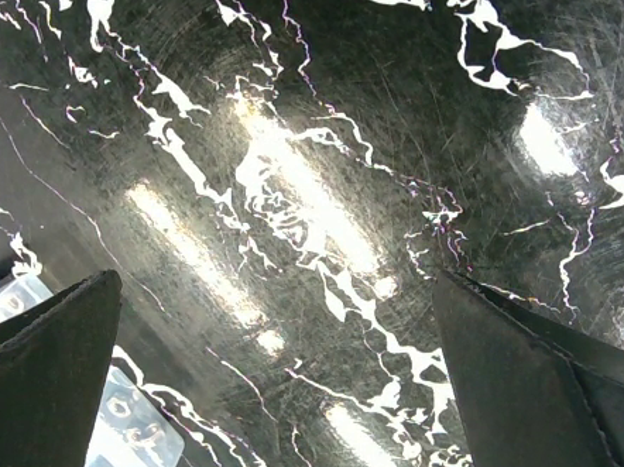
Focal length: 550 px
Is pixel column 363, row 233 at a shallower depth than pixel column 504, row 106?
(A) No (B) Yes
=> A
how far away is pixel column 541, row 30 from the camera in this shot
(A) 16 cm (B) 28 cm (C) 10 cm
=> A
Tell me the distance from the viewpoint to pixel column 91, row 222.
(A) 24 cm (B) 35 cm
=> A
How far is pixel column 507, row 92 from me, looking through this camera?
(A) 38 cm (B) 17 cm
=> B
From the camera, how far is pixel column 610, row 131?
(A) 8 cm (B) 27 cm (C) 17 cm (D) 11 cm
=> C
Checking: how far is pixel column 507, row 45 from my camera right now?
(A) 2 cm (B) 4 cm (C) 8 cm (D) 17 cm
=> D
